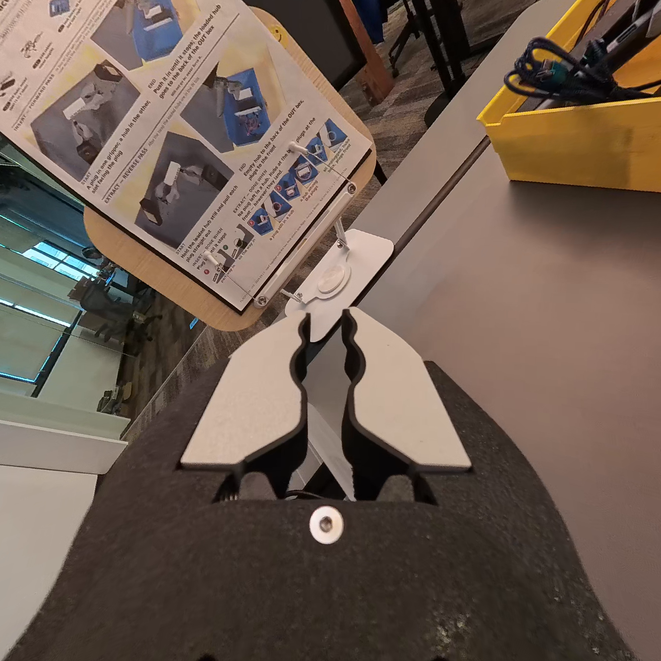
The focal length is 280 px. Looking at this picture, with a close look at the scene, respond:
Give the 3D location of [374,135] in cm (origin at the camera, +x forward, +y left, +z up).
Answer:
(237.9, -37.4, 167.6)

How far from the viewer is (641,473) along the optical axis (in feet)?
0.647

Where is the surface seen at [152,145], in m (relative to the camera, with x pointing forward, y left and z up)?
(0.322, 0.207, 0.215)

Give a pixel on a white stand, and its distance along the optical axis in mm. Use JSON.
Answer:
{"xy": [353, 265], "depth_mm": 514}

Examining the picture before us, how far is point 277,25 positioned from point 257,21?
23mm

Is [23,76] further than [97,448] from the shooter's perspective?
No

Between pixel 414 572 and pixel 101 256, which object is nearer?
pixel 414 572

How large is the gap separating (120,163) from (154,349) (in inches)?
156.32

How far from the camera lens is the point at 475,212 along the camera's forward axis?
0.397 meters

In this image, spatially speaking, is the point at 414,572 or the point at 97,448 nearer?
the point at 414,572

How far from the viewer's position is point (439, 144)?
527 mm

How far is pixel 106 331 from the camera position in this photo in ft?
12.321

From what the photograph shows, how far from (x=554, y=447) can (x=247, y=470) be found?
10.83 inches

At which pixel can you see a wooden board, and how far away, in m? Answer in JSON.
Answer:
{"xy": [149, 265], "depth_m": 0.355}

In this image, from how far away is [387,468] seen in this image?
6.7cm

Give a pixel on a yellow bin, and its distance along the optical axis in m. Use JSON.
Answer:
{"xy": [572, 144], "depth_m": 0.279}

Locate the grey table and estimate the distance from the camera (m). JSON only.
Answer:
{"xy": [535, 358], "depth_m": 0.270}

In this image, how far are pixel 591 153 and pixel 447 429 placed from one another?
364 millimetres

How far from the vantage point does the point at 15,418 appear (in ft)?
8.078

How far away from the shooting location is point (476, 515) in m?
0.055

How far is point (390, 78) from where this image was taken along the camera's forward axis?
2.527 meters

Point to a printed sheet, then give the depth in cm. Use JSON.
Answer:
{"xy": [173, 117], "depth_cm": 32.0}
